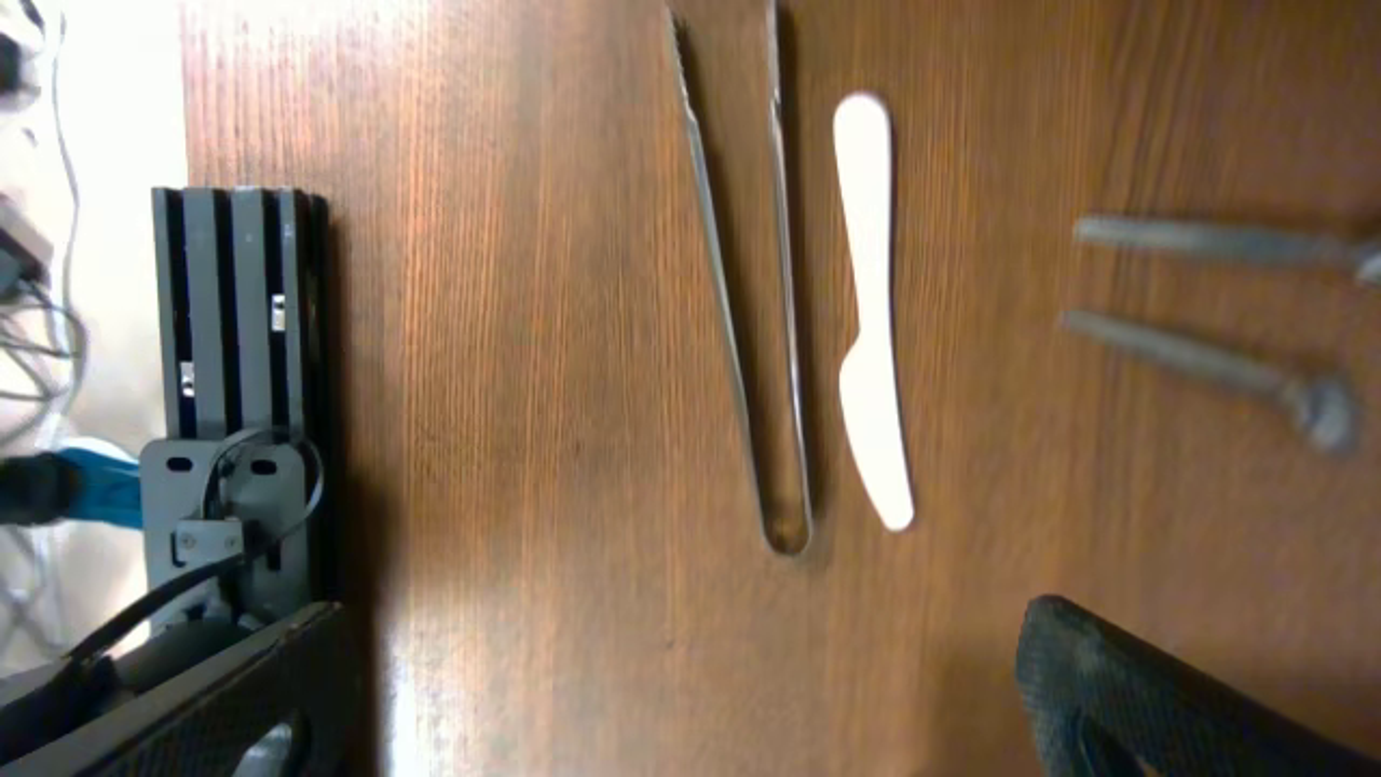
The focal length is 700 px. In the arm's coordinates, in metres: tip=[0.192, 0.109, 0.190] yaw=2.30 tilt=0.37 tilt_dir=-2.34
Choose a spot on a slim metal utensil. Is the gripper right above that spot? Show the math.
Slim metal utensil: at (1317, 400)
Spot straight below the gripper: (704, 427)
Offset right in the picture ≈ 0.251 m
Offset up in the picture ≈ 0.015 m
Picture right, in the arm's axes = (cos(yaw), sin(yaw)) = (cos(2.30), sin(2.30)) = (-0.666, 0.746)
Picture up, in the arm's axes = (-sin(yaw), cos(yaw)) = (-0.746, -0.666)
Move = offset right * picture right + offset up * picture up = 0.251 * (-0.666, 0.746) + 0.015 * (-0.746, -0.666) = (-0.178, 0.177) m
Target = tip + move = (0.192, 0.109) + (-0.178, 0.177) = (0.014, 0.286) m
Length of the move = sqrt((-0.178)^2 + 0.177^2) = 0.251 m
Lined up (within 0.02 m)? 0.251 >= 0.02, so no
